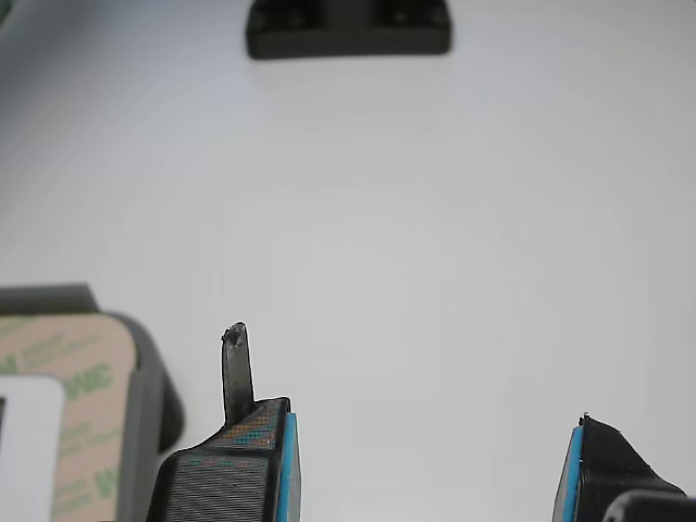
Estimate the distance between the camera and the point at 338,23.
=> 50.9 centimeters
Need depth of the point at 299,246 from the camera.
=> 41.2 centimeters
The point at 299,246 and the point at 338,23: distance?
=> 19.2 centimeters
please estimate depth for the point at 11,349
=> 31.1 centimeters
